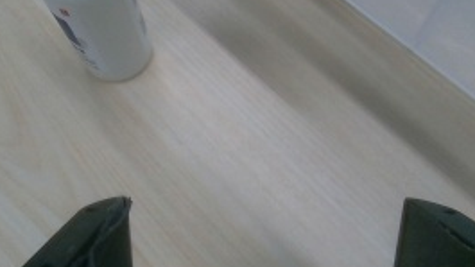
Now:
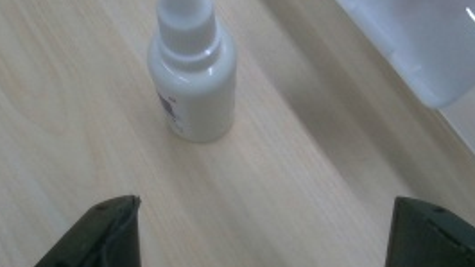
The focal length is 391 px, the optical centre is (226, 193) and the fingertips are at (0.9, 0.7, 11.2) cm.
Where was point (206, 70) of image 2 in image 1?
out of view
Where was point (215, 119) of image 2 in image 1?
[125, 40]
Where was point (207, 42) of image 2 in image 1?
out of view
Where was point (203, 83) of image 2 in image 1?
out of view
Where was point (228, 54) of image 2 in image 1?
out of view
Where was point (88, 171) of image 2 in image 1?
[9, 128]
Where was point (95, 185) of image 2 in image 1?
[19, 142]
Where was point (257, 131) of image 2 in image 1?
[178, 61]
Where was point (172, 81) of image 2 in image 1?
out of view
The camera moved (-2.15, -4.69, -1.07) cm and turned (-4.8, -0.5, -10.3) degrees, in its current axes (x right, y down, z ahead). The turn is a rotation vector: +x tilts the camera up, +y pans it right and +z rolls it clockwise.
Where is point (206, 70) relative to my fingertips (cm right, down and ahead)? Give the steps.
Match in image 1: out of view, so can't triangulate
Estimated depth ≈ 12.6 cm
Right of the camera = (x − centre x) × depth / focal length = (206 − 226) × 12.6 / 391 = -0.6 cm
Down from the camera = (y − centre y) × depth / focal length = (70 − 193) × 12.6 / 391 = -4.0 cm
From the fingertips = (right, down, depth) − fingertips = (-0.6, -4.0, 12.6) − (0.9, 0.7, 11.2) = (-1.5, -4.7, 1.4) cm
Would the fingertips close on that exact spot? no
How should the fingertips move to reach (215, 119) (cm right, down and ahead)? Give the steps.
Match in image 1: (125, 40)
Lens distortion: small
Corrected for the turn = (125, 40) rotated by (4.8, 0.5, 10.3) degrees = (158, -15)
Parallax in y = -15 − 119 = -134 px
Pixels from centre = -15 − 193 = -208 px
Depth = (focal length × move down − pixels from centre × move ahead) / parallax = (391 × (-4.69) − (-208) × (-1.07)) / (-134) = (-1833.79 − 222.56) / (-134) = -2056.35 / (-134) = 15.3 cm
Right of the camera = (x − centre x) × depth / focal length = (215 − 226) × 15.3 / 391 = -0.4 cm
Down from the camera = (y − centre y) × depth / focal length = (119 − 193) × 15.3 / 391 = -2.9 cm
From the fingertips = (right, down, depth) − fingertips = (-0.4, -2.9, 15.3) − (0.9, 0.7, 11.2) = (-1.3, -3.6, 4.1) cm
Would the fingertips close on that exact spot? no
